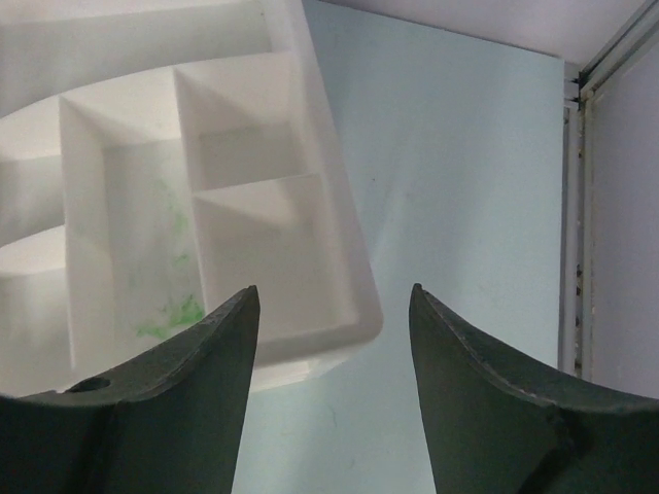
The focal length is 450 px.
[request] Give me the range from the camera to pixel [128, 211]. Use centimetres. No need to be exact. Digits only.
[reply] 22
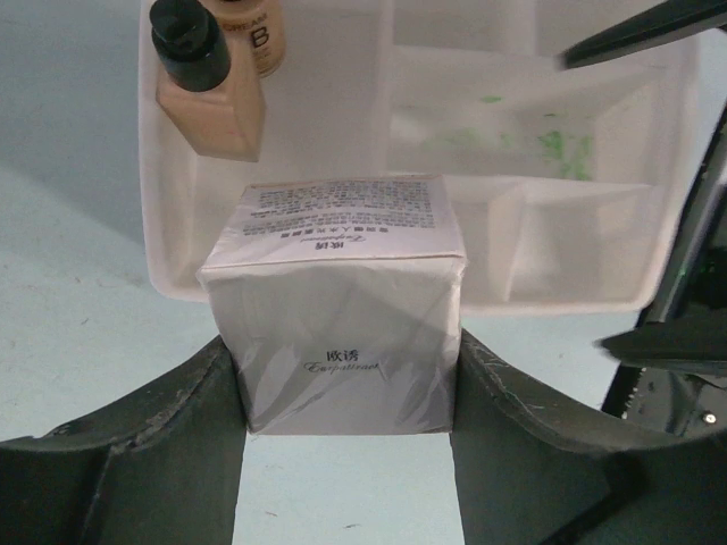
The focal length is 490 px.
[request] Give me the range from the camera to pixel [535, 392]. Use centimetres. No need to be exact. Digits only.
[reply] 9
